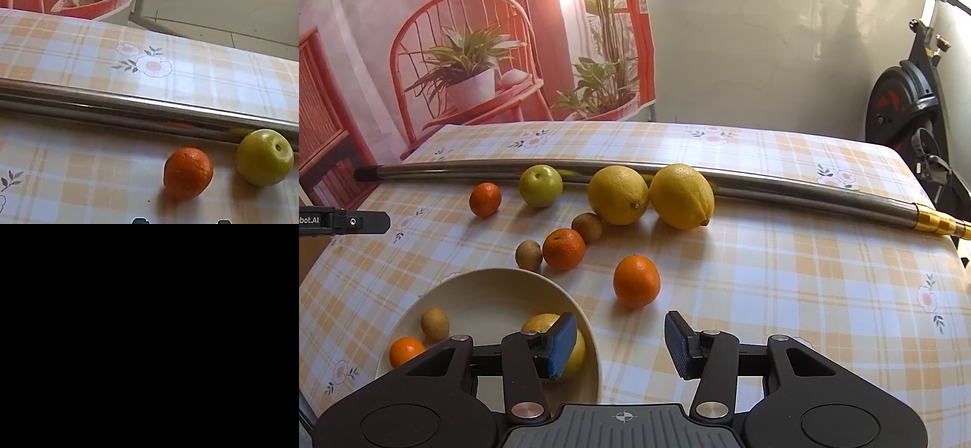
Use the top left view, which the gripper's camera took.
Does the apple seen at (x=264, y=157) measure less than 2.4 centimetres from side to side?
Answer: No.
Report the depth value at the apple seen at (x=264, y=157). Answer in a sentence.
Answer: The depth is 30.8 centimetres.
